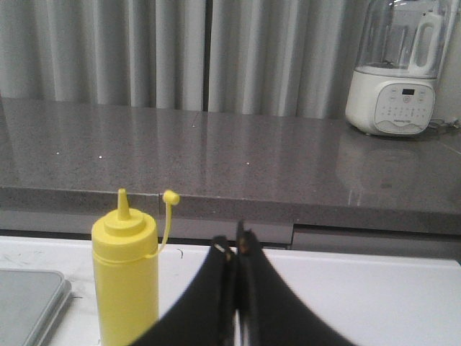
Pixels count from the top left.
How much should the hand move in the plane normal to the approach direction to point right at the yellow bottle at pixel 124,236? 10.2 centimetres left, then 10.9 centimetres down
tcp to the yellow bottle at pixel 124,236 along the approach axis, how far about 19.0 centimetres
